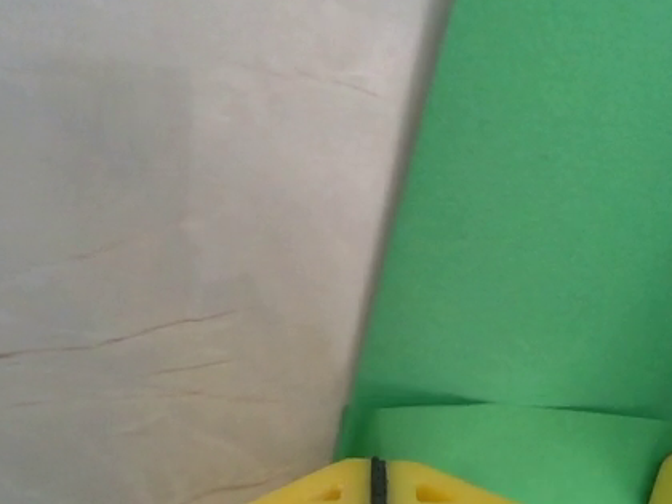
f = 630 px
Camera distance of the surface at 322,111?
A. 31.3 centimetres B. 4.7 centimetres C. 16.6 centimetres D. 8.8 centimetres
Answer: D
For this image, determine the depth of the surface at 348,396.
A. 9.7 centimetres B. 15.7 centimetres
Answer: A
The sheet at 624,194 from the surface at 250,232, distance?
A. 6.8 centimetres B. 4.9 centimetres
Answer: A
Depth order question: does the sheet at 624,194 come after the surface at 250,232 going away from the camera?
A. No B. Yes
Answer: B
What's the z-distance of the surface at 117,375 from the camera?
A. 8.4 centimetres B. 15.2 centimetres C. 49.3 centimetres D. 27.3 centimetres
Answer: A
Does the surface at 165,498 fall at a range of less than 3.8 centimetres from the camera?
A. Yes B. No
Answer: B
